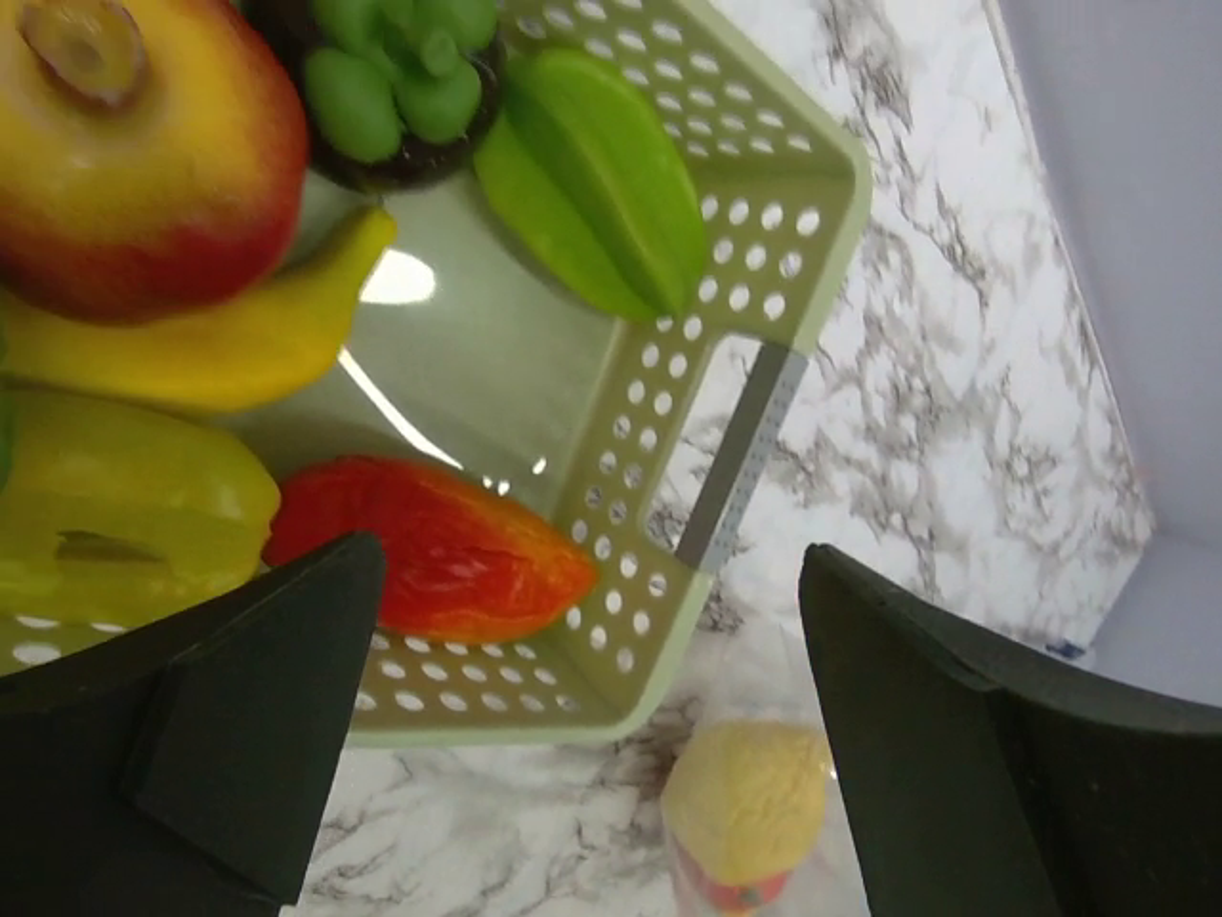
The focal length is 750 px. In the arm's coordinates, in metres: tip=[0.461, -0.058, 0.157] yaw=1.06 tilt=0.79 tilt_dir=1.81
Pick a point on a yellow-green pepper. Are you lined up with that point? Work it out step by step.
Yellow-green pepper: at (115, 526)
Where the gripper would land if lowered vertically: (363, 410)
Offset right in the image ≈ -0.074 m
Offset up in the image ≈ -0.003 m
Image right, in the arm's axes = (cos(yaw), sin(yaw)) = (cos(1.06), sin(1.06)) = (0.489, 0.872)
Image up, in the arm's axes = (-sin(yaw), cos(yaw)) = (-0.872, 0.489)
Move = offset right · image right + offset up · image up = -0.074 · (0.489, 0.872) + (-0.003) · (-0.872, 0.489) = (-0.034, -0.066) m
Target = tip + move = (0.461, -0.058) + (-0.034, -0.066) = (0.427, -0.124) m
Distance to move = √((-0.034)² + (-0.066)²) = 0.074 m
Lined up (within 0.02 m)? 0.074 ≥ 0.02, so no
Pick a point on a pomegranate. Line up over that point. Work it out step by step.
Pomegranate: at (134, 153)
Where the gripper would land if lowered vertically: (363, 410)
Offset right in the image ≈ -0.057 m
Offset up in the image ≈ 0.076 m
Image right, in the arm's axes = (cos(yaw), sin(yaw)) = (cos(1.06), sin(1.06)) = (0.489, 0.872)
Image up, in the arm's axes = (-sin(yaw), cos(yaw)) = (-0.872, 0.489)
Move = offset right · image right + offset up · image up = -0.057 · (0.489, 0.872) + 0.076 · (-0.872, 0.489) = (-0.094, -0.013) m
Target = tip + move = (0.461, -0.058) + (-0.094, -0.013) = (0.367, -0.071) m
Distance to move = √((-0.094)² + (-0.013)²) = 0.095 m
Lined up to begin with (within 0.02 m)? 0.095 ≥ 0.02, so no
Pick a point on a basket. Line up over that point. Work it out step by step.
Basket: at (764, 383)
Where the gripper would land if lowered vertically: (363, 410)
Offset right in the image ≈ 0.109 m
Offset up in the image ≈ 0.008 m
Image right, in the arm's axes = (cos(yaw), sin(yaw)) = (cos(1.06), sin(1.06)) = (0.489, 0.872)
Image up, in the arm's axes = (-sin(yaw), cos(yaw)) = (-0.872, 0.489)
Move = offset right · image right + offset up · image up = 0.109 · (0.489, 0.872) + 0.008 · (-0.872, 0.489) = (0.046, 0.099) m
Target = tip + move = (0.461, -0.058) + (0.046, 0.099) = (0.507, 0.041) m
Distance to move = √(0.046² + 0.099²) = 0.109 m
Lined up to begin with (within 0.02 m)? 0.109 ≥ 0.02, so no
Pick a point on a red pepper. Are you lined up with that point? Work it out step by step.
Red pepper: at (440, 554)
Where the gripper would land if lowered vertically: (363, 410)
Offset right in the image ≈ 0.003 m
Offset up in the image ≈ -0.035 m
Image right, in the arm's axes = (cos(yaw), sin(yaw)) = (cos(1.06), sin(1.06)) = (0.489, 0.872)
Image up, in the arm's axes = (-sin(yaw), cos(yaw)) = (-0.872, 0.489)
Move = offset right · image right + offset up · image up = 0.003 · (0.489, 0.872) + (-0.035) · (-0.872, 0.489) = (0.032, -0.014) m
Target = tip + move = (0.461, -0.058) + (0.032, -0.014) = (0.493, -0.072) m
Distance to move = √(0.032² + (-0.014)²) = 0.035 m
Lined up (within 0.02 m)? 0.035 ≥ 0.02, so no
